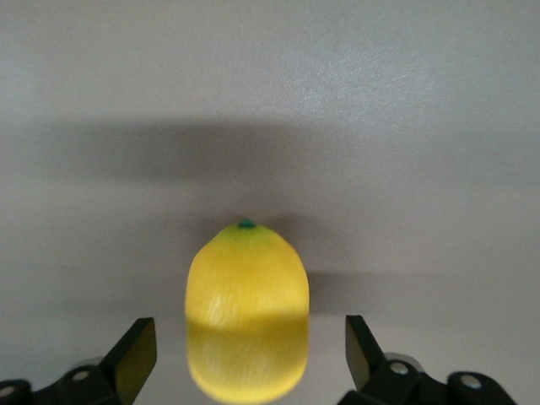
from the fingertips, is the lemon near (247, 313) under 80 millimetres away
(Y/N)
Y
